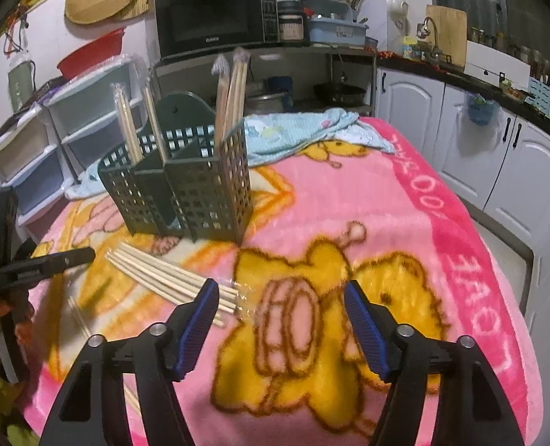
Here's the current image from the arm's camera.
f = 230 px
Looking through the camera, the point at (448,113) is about 83.2 cm away.
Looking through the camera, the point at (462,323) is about 15.1 cm away.
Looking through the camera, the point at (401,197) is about 29.6 cm away.
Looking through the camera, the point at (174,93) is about 21.9 cm away.
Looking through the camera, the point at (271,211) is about 29.4 cm away.
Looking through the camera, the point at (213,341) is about 17.4 cm away.
